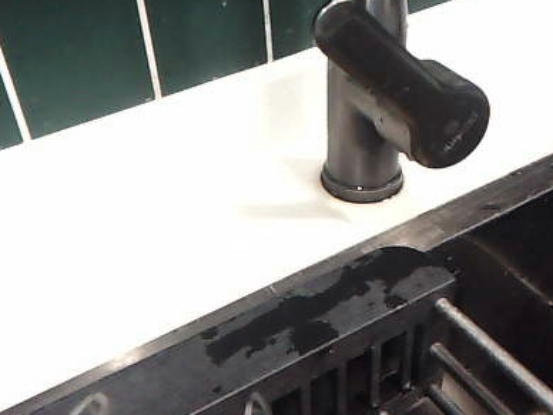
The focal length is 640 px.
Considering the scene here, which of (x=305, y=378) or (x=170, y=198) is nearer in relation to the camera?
(x=305, y=378)

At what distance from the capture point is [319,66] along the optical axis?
0.410 metres

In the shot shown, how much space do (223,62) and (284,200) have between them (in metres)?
0.091

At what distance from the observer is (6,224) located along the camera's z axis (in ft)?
1.136

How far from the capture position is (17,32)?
0.309 metres

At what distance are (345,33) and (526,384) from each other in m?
0.160

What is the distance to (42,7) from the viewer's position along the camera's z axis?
310 mm

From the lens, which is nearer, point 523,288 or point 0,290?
point 0,290

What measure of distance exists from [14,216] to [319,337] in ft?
0.587

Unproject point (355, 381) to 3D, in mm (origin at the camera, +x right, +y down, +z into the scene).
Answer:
(37, 82, 318)

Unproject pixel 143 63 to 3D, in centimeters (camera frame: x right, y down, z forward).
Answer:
(-7.5, -8.1, 35.5)

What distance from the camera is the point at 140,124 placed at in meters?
0.362

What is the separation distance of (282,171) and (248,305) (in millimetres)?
116

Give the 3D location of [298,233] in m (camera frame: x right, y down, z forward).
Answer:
(0.012, 0.014, 0.355)

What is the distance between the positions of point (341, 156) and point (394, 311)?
102 mm

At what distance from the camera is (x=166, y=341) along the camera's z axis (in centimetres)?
29.4

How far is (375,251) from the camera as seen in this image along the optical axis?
0.329 meters

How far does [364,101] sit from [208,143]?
10.9cm

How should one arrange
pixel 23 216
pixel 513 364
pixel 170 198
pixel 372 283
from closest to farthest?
1. pixel 513 364
2. pixel 372 283
3. pixel 23 216
4. pixel 170 198

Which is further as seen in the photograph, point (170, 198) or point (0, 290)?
point (170, 198)

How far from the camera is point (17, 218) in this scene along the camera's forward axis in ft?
1.143

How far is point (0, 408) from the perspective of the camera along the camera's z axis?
0.897 ft

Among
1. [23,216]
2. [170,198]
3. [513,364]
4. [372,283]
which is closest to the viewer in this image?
[513,364]
